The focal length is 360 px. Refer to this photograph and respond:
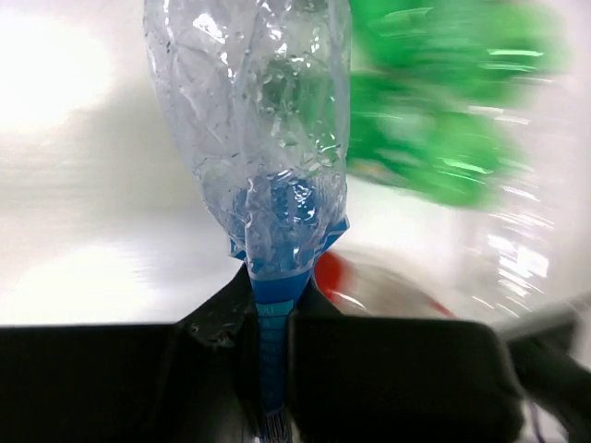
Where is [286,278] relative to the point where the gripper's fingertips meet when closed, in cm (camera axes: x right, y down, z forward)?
(0.4, -0.2, -5.2)

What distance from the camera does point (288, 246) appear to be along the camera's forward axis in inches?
3.87

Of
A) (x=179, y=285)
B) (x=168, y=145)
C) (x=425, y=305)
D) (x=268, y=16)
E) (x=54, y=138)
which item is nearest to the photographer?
(x=268, y=16)

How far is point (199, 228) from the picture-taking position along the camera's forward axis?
232 millimetres

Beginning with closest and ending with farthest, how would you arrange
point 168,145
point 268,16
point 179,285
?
1. point 268,16
2. point 168,145
3. point 179,285

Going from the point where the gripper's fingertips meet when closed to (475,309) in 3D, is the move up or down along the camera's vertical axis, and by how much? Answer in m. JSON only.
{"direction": "down", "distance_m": 0.074}

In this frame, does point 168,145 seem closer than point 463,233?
Yes

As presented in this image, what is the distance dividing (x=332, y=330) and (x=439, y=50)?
0.242 m

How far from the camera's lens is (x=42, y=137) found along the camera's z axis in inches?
7.24

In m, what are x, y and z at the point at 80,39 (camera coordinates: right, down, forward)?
(-0.109, -0.094, 0.182)

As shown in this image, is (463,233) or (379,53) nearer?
(379,53)

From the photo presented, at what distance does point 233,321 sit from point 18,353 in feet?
0.167

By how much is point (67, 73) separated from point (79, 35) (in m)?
0.020

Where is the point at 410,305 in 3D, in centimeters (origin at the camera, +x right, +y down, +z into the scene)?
(10.6, 7.5, 33.5)

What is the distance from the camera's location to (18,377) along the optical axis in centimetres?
3.1

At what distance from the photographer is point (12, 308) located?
0.643ft

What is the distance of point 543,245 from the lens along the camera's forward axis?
0.416 m

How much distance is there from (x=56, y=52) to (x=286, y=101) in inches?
5.69

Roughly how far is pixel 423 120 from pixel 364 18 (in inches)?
2.82

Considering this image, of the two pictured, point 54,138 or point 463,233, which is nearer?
point 54,138

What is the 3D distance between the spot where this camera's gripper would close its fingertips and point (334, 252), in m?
0.138

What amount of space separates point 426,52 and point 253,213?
0.187 metres

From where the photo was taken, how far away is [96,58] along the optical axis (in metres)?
0.186

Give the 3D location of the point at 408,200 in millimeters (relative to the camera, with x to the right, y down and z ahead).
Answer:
(96, -20, 307)

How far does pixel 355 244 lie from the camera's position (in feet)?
0.957

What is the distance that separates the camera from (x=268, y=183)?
0.332ft

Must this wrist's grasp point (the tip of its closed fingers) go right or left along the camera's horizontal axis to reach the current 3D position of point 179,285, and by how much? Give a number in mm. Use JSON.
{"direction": "left", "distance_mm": 69}
